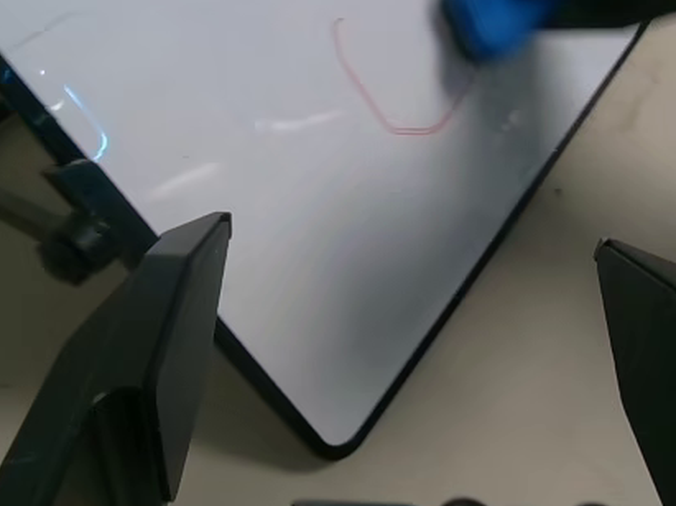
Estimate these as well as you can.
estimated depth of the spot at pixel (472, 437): 210 mm
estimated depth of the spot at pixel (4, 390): 183 mm
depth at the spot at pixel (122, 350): 83 mm
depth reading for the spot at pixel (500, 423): 214 mm
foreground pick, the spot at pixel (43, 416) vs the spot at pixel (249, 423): The spot at pixel (43, 416)
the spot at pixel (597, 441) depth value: 217 mm
